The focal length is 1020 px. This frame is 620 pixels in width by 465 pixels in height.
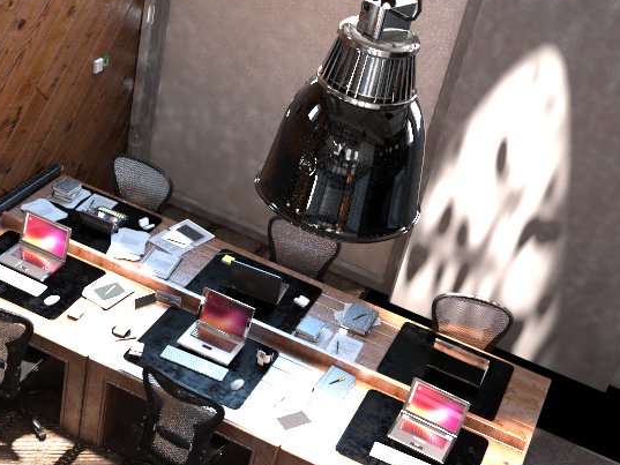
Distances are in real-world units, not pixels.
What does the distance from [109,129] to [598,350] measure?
178 inches

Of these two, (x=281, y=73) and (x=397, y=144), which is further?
(x=281, y=73)

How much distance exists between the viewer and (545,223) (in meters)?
7.87

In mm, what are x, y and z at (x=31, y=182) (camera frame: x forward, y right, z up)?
(7911, -2165, 386)

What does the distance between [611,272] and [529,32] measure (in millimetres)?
1953

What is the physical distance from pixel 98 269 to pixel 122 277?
0.61 feet

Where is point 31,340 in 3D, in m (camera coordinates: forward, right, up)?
(6.66, -1.83, -0.71)

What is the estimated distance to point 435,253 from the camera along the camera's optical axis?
8.36 metres

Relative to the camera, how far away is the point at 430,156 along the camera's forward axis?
27.2ft

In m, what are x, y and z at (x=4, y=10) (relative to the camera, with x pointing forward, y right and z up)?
(6.82, -2.05, 1.48)

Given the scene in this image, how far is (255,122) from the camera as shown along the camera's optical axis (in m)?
8.86

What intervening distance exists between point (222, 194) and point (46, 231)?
2414 mm

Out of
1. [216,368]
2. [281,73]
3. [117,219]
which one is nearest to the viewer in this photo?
[216,368]

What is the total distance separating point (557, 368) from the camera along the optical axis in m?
8.40

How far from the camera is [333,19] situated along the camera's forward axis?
8.15 metres

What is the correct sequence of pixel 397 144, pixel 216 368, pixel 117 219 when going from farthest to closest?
pixel 117 219 > pixel 216 368 > pixel 397 144

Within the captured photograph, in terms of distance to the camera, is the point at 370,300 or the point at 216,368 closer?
the point at 216,368

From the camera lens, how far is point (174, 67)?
8925 millimetres

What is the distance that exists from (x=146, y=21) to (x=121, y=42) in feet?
1.04

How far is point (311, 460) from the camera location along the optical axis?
6168mm

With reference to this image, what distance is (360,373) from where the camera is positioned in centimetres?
684

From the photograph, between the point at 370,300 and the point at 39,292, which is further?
the point at 370,300

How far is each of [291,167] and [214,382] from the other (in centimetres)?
416
